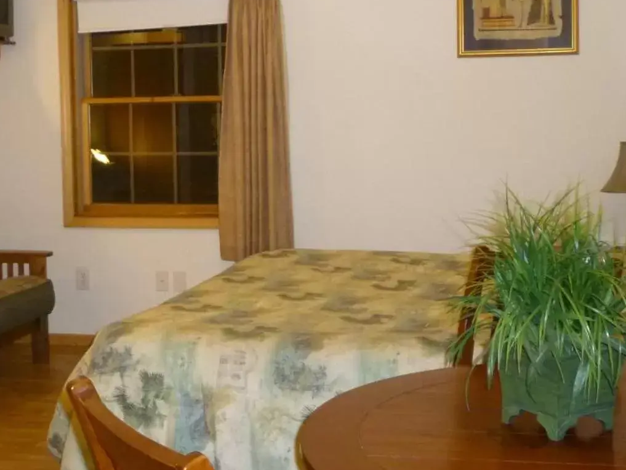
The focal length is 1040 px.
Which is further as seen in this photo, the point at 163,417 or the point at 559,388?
the point at 163,417

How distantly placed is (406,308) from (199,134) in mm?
2592

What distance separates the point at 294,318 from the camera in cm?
330

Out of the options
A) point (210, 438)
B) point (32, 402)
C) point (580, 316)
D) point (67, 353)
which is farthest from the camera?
point (67, 353)

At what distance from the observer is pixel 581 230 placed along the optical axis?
5.76ft

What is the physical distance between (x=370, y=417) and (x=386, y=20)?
3.76 m

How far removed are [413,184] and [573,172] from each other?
2.57 ft

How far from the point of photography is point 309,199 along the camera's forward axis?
18.0 ft

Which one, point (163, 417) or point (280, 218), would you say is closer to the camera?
point (163, 417)

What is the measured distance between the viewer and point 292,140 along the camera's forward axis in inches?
215

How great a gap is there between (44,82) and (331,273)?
7.86 feet

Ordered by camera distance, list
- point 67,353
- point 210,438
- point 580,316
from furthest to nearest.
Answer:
point 67,353 > point 210,438 > point 580,316

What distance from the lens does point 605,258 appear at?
1.76 m

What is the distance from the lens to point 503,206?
552cm

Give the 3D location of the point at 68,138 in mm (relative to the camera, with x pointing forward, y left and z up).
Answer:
(5698, 1360, 538)

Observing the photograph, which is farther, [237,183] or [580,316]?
[237,183]

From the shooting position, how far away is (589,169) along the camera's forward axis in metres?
5.23

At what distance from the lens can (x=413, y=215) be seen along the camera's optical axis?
5393 mm

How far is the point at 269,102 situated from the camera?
5306 millimetres

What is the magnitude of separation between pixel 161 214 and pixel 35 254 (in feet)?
2.57

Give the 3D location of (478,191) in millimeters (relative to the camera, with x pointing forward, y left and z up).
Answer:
(5337, -831, 222)

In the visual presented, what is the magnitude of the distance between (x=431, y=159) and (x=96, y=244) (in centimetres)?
190

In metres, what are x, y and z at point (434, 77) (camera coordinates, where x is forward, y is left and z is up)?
(5.30, -0.61, 0.80)
